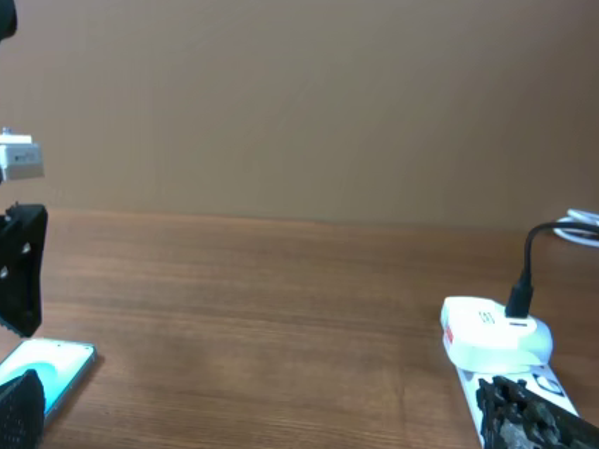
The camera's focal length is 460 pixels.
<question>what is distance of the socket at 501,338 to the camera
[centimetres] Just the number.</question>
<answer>33.2</answer>
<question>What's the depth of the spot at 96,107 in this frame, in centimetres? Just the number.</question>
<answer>59.4</answer>
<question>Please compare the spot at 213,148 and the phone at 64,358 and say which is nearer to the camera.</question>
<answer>phone at 64,358</answer>
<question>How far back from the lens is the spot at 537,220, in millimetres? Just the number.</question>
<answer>636</answer>
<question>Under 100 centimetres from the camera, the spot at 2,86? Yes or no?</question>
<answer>yes</answer>
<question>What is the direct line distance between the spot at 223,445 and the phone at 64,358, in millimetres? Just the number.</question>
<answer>153</answer>
